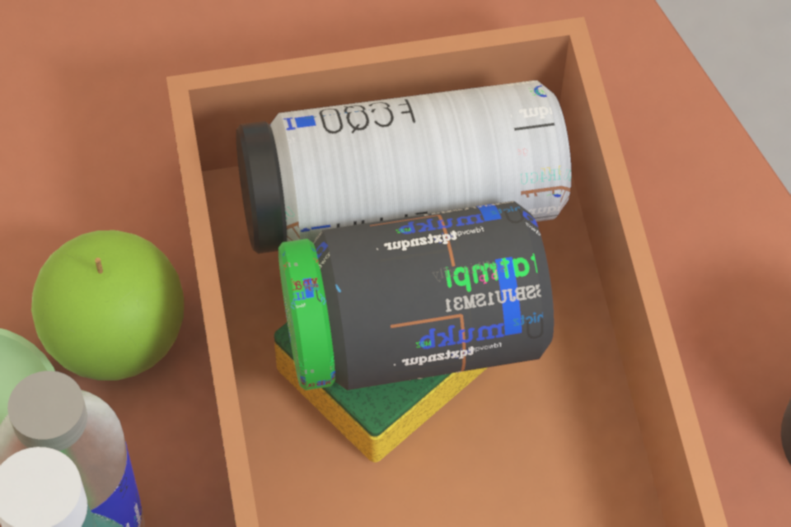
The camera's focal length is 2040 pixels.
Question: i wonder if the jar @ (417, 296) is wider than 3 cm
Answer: Yes

